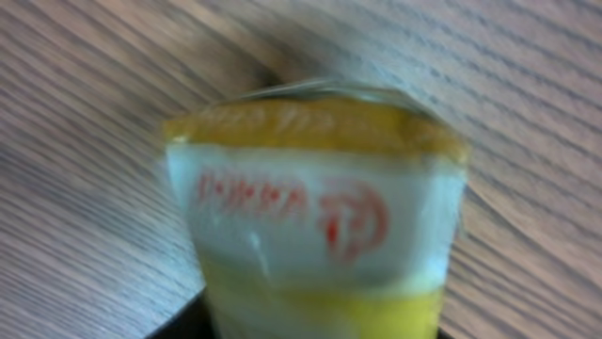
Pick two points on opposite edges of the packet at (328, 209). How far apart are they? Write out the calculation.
True size ≈ 9.4 cm
Edges: (182, 209), (459, 209)
Size in the image = 459 - 182 = 277 px
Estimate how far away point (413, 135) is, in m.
0.10
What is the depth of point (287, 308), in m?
0.06
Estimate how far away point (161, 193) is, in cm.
10.4
